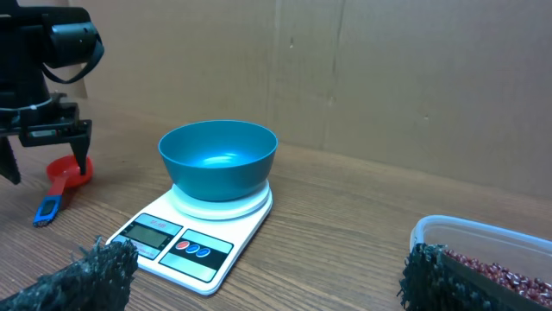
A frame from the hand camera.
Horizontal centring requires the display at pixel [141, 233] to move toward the right.
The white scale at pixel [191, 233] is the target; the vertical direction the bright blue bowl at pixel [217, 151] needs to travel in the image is down.
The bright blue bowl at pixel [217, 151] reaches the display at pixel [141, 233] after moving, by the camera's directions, 6.8 centimeters to the left, 10.2 centimeters down and 13.6 centimeters back.
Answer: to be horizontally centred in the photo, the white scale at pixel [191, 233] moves right.
